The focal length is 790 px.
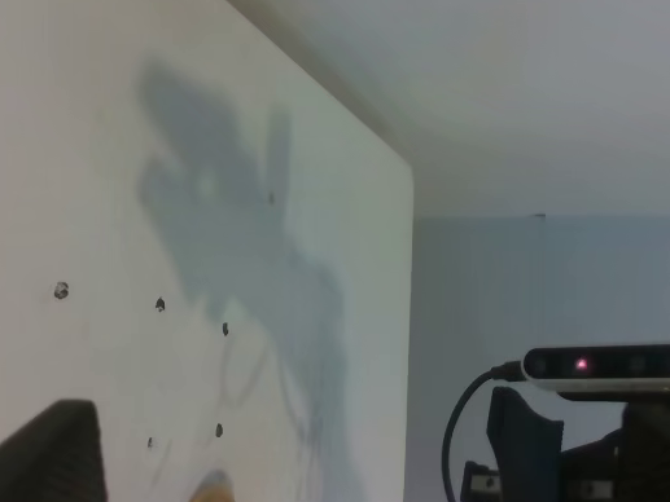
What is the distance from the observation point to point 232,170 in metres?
0.488

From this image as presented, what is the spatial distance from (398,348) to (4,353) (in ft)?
1.700

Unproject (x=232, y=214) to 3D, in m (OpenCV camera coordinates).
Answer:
(-0.064, -0.023, 0.489)

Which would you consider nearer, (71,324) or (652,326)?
(71,324)

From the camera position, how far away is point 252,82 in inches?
20.00

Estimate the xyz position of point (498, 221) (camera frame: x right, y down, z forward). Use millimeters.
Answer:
(234, -42, 1129)

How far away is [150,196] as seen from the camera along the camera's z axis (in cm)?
40.9

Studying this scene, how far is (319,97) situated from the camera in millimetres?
609

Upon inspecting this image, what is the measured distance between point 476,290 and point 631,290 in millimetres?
208

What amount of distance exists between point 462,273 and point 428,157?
1.074ft

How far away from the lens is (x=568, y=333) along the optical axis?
1096 mm

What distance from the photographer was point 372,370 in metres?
0.726

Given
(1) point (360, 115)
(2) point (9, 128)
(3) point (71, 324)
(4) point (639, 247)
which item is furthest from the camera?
(4) point (639, 247)

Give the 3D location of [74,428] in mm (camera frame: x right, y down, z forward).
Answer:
(-35, 24, 108)

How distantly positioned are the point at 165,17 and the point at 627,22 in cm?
33.7

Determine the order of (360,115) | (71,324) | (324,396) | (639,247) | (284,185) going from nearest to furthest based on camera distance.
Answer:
(71,324) → (284,185) → (324,396) → (360,115) → (639,247)

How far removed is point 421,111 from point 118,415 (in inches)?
17.69

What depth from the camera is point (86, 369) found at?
14.45 inches

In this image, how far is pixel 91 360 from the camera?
1.216 feet

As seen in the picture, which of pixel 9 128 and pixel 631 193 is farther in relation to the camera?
pixel 631 193

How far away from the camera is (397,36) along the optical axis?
595 mm

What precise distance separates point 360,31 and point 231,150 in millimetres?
167

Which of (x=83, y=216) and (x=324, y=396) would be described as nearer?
(x=83, y=216)
